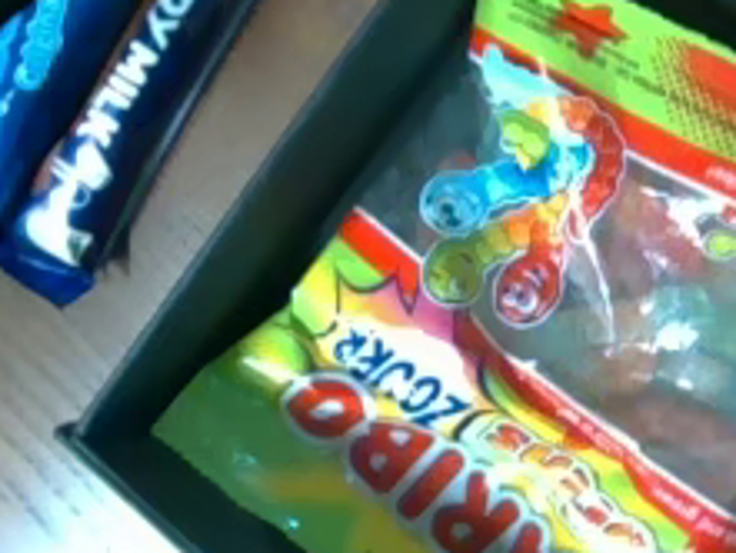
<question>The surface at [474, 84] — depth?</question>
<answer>0.286 m.</answer>
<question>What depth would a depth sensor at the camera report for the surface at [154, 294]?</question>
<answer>0.327 m.</answer>
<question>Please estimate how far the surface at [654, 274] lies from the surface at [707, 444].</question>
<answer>0.042 m.</answer>
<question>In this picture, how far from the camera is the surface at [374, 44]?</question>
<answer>0.237 m.</answer>
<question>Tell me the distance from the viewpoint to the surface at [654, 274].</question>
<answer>0.273 m.</answer>
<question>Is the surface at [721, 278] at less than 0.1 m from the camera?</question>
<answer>No.</answer>
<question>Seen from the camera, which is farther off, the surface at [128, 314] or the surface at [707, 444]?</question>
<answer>The surface at [128, 314].</answer>
